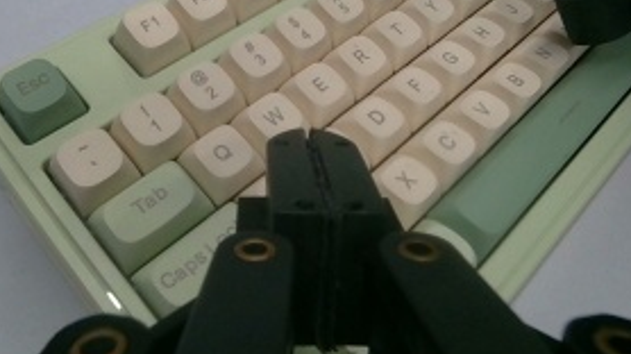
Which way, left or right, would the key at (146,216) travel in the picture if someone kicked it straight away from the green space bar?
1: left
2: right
1
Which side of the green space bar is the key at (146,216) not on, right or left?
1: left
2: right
2
